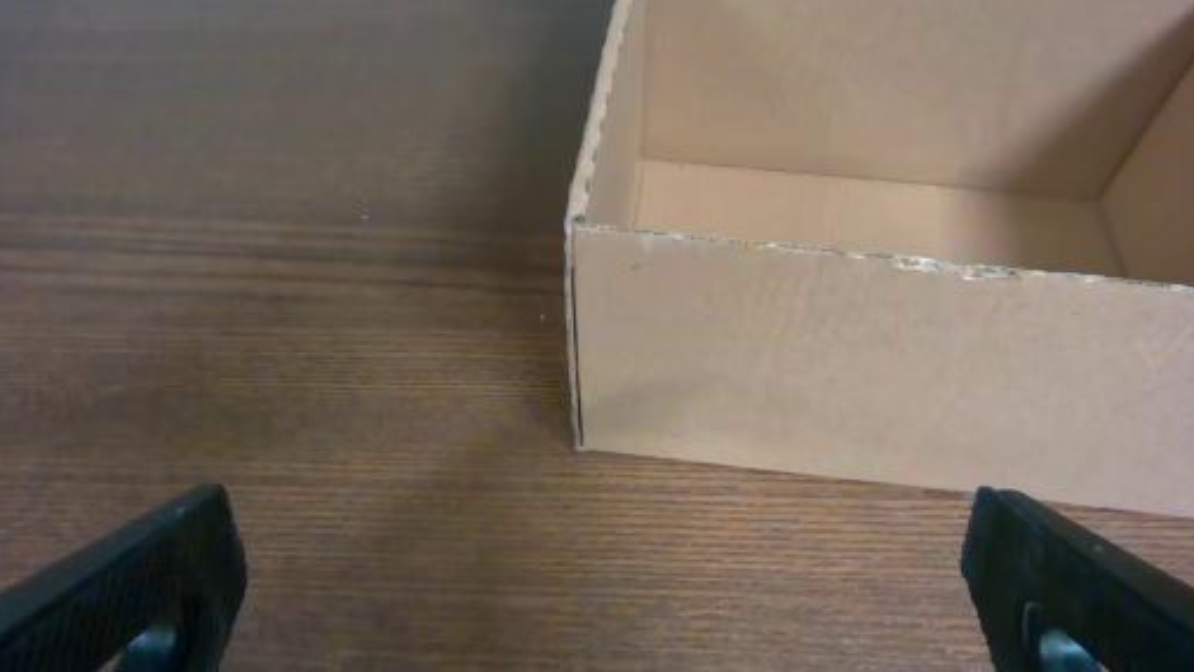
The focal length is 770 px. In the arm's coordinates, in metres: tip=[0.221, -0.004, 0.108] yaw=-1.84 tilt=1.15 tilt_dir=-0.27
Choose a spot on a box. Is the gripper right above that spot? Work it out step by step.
Box: pixel (969, 198)
Spot straight below the gripper: below the picture
Error right in the picture: about 0.142 m
Error up in the picture: about 0.179 m
Picture right, in the arm's axes = (cos(yaw), sin(yaw)) = (cos(-1.84), sin(-1.84)) = (-0.266, -0.964)
Picture up, in the arm's axes = (-sin(yaw), cos(yaw)) = (0.964, -0.266)
Move = error right * picture right + error up * picture up = 0.142 * (-0.266, -0.964) + 0.179 * (0.964, -0.266) = (0.135, -0.185) m
Goal = tip + move = (0.221, -0.004) + (0.135, -0.185) = (0.356, -0.189) m
Distance to move = sqrt(0.135^2 + (-0.185)^2) = 0.229 m
Lined up (within 0.02 m)? 0.229 >= 0.02, so no
